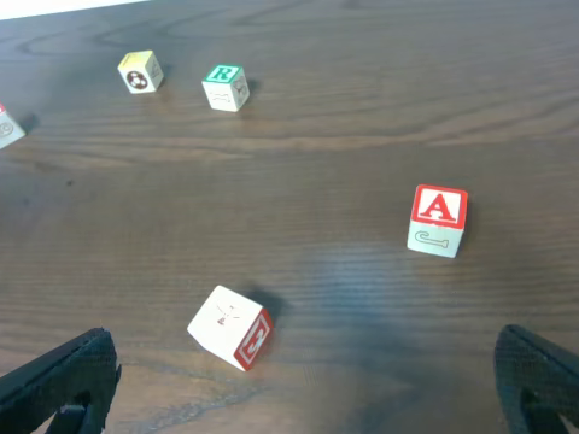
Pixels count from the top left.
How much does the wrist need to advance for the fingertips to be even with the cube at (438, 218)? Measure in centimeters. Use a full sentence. Moving straight along its axis, the tool tip reaches the level of the cube at (438, 218) after 13.2 cm.
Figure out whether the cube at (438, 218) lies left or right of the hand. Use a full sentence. To bring the tool in line with the cube at (438, 218), nudge it right.
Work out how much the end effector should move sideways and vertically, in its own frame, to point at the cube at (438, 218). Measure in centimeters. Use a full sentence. To line the gripper up with the cube at (438, 218) in its own frame, it should move 7.9 cm right and 2.4 cm down.
